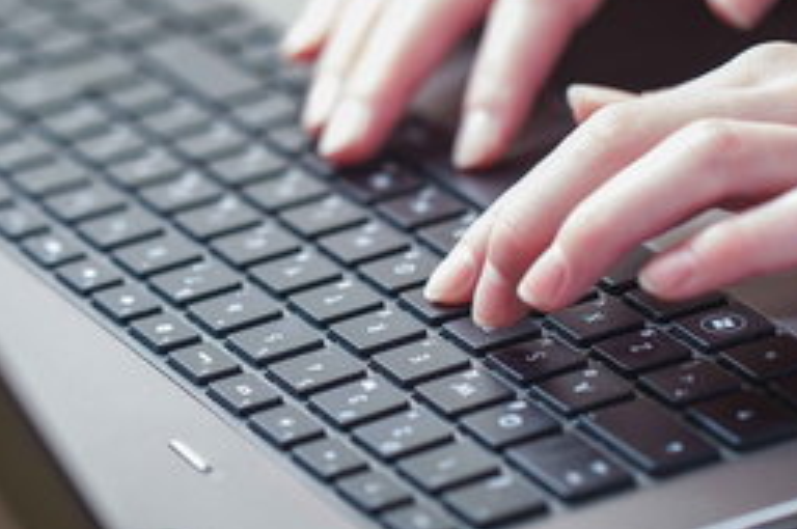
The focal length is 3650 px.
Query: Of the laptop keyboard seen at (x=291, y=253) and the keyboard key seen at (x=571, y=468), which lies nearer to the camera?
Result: That would be the keyboard key.
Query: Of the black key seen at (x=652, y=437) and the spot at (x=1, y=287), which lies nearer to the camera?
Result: That would be the black key seen at (x=652, y=437).
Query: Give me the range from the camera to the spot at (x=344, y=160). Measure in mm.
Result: Somewhere near 841 millimetres.
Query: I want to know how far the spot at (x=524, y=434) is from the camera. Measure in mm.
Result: Looks like 697 millimetres.
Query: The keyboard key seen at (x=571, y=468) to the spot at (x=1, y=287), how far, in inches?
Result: About 6.5 inches.
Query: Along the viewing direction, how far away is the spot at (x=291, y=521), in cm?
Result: 68.1 centimetres or so.
